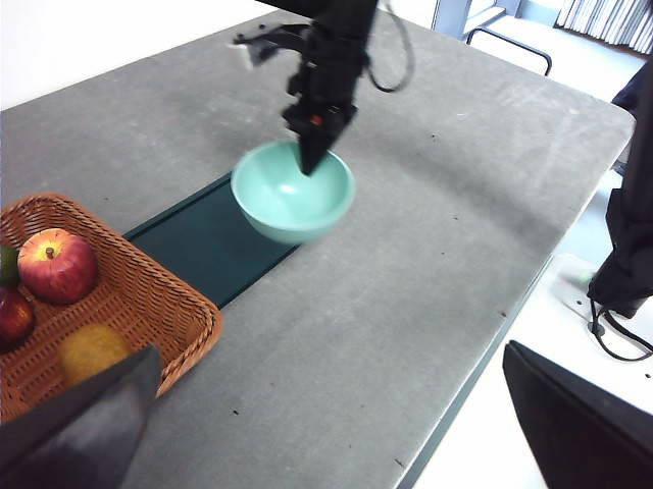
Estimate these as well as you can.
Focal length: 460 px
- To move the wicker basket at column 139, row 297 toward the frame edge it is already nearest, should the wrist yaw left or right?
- Right.
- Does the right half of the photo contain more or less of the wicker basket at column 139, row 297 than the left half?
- Less.
